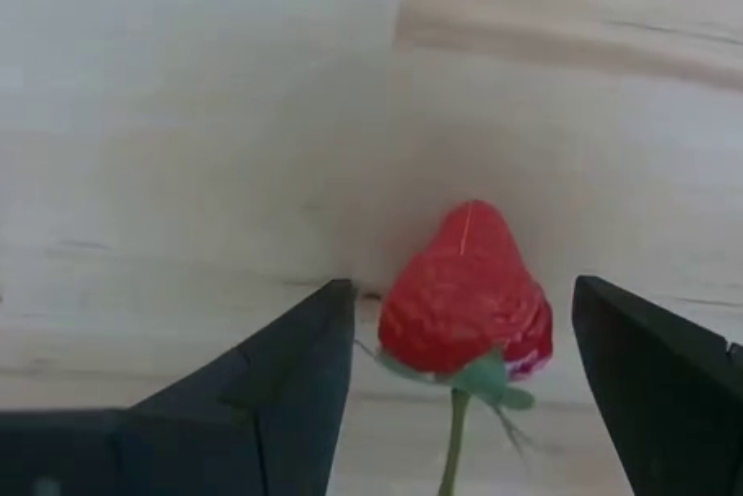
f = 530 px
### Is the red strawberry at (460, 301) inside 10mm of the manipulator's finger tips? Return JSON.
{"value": false}

